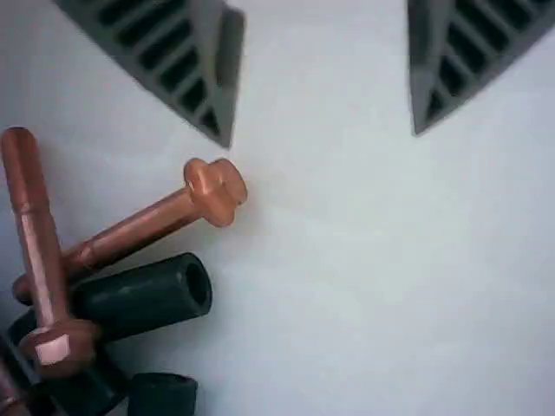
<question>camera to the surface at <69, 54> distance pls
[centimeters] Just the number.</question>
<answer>18.7</answer>
